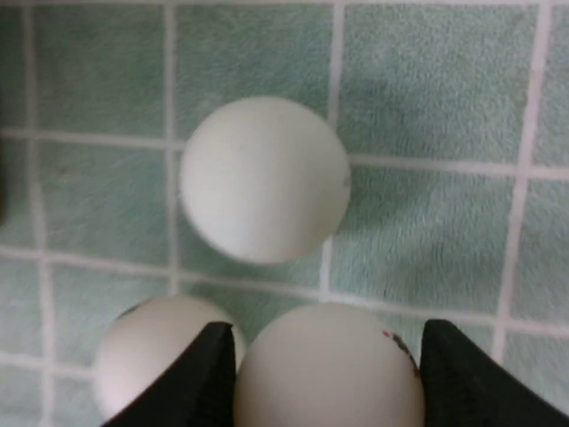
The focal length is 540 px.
how far away is the printed ball at pixel [328, 379] from the camera in this shot -> 9.5 cm
how far away is the spot at pixel [389, 258] from the camera in this shot -> 14.6 cm
how far away is the spot at pixel [85, 273] from the camera in this shot -> 18.0 cm
